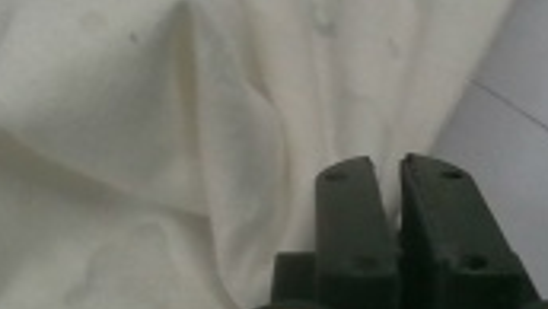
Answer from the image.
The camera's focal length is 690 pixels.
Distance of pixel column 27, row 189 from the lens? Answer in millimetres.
102 mm
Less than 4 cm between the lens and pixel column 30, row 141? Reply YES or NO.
NO
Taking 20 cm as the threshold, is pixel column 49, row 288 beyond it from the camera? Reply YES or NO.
NO
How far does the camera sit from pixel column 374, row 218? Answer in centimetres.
8.6 cm
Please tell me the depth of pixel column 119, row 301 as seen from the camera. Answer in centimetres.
10.0 cm
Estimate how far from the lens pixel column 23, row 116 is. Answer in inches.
3.9 in
